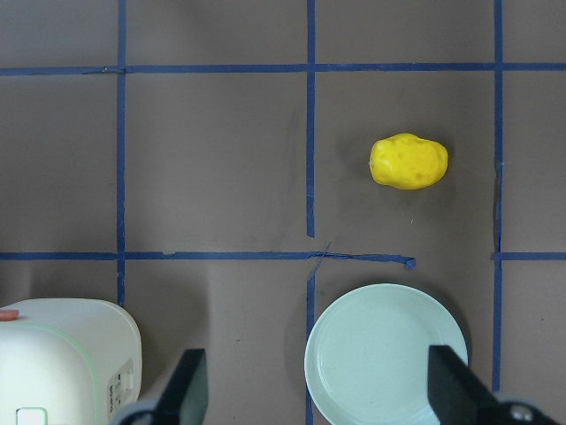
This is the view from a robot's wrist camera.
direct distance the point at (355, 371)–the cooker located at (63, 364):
33 cm.
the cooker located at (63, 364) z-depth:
36 cm.
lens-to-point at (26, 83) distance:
53 cm.
